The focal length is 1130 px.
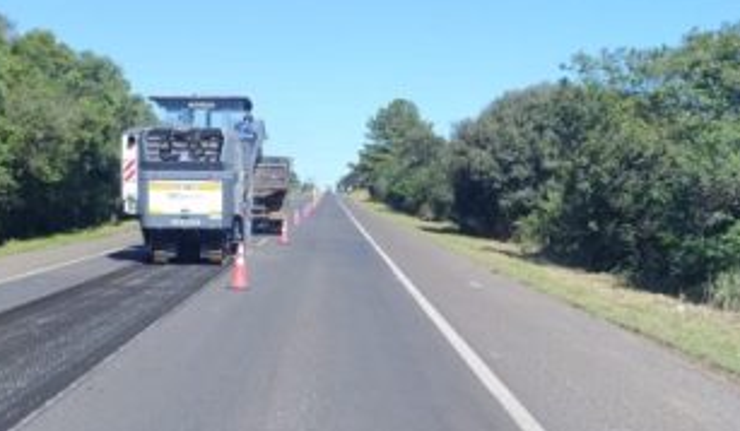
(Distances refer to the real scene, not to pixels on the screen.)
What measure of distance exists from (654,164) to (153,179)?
12308 mm

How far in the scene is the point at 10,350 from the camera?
1205cm

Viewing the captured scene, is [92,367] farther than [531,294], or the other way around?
[531,294]

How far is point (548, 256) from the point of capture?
39.9 m

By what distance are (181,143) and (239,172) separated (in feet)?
8.29

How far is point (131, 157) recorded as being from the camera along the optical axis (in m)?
28.6

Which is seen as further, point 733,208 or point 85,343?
point 733,208

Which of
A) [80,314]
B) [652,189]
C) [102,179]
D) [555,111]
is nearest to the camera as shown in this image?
[80,314]

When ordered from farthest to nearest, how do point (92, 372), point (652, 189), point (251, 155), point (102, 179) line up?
point (102, 179) > point (251, 155) > point (652, 189) > point (92, 372)

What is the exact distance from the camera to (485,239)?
55.9 m

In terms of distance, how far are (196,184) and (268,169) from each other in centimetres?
2083

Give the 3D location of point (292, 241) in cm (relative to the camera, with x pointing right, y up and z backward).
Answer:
(-273, -94, -3981)

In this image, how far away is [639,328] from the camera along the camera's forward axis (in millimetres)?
17086

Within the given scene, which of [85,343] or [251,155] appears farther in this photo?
[251,155]

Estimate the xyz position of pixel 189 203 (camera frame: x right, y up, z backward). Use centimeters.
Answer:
(-433, 29, -2685)

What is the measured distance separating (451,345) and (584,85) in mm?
25364

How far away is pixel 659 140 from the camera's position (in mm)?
29241

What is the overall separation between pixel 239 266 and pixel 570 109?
74.7 ft

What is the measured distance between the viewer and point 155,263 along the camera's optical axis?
27317 mm

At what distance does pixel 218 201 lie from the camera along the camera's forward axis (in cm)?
2696

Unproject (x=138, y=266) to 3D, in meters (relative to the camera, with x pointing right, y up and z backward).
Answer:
(-5.47, -1.19, -26.42)

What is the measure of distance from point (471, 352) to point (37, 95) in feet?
114

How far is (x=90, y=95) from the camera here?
5884 centimetres
